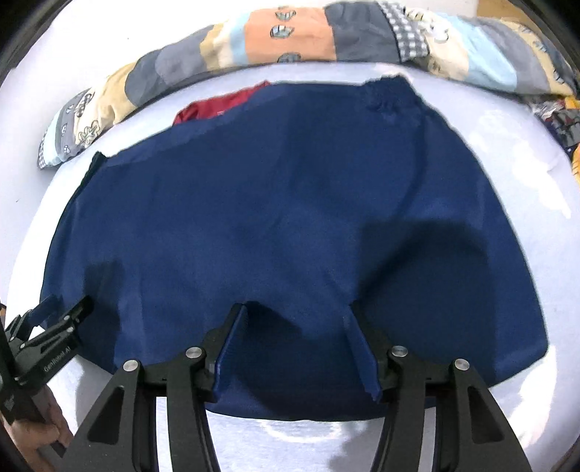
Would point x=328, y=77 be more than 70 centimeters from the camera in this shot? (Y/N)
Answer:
N.
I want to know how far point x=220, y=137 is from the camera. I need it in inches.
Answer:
Roughly 7.2 inches from the viewpoint.
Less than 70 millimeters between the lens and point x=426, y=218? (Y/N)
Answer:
N.
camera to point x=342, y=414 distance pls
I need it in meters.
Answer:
That's 0.093 meters.
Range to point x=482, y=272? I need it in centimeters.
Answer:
Close to 10.7 centimeters.
